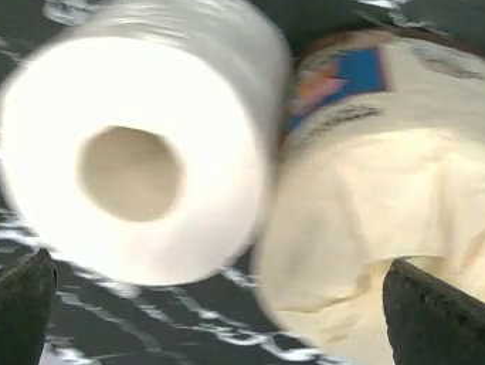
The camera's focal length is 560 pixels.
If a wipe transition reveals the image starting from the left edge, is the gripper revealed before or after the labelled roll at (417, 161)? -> before
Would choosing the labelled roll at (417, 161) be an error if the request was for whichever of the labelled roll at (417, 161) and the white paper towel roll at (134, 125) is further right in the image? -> no
